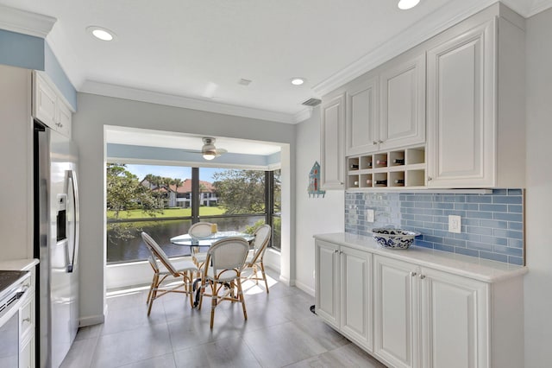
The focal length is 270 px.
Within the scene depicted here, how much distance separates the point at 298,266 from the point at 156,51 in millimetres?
3329

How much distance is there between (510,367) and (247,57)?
2.87 m

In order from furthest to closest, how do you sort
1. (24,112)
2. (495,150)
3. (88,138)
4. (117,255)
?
(117,255) → (88,138) → (24,112) → (495,150)

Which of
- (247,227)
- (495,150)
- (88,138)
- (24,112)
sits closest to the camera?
(495,150)

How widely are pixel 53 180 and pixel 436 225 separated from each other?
3012 mm

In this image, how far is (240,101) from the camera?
352 cm

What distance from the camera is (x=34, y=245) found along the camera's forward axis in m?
1.88

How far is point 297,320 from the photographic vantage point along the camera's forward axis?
10.2 ft

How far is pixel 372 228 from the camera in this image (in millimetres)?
2850

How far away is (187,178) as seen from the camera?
541 cm

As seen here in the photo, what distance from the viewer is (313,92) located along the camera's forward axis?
3.27m

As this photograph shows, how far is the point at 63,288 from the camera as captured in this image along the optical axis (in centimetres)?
226

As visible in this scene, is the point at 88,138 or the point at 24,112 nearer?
the point at 24,112

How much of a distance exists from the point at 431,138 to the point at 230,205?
14.8ft

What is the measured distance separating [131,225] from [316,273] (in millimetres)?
3605

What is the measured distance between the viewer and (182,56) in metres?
2.38

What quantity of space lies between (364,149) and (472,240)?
1.08 m

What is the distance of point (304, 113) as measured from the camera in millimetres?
3943

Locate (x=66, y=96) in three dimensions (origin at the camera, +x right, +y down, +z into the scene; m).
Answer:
(-1.91, -0.80, 2.48)

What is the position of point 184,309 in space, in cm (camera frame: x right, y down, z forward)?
(-115, 157, 341)

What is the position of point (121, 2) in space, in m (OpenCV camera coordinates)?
(-0.97, -1.14, 1.71)

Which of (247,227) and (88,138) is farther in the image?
(247,227)

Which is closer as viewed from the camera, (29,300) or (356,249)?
(29,300)
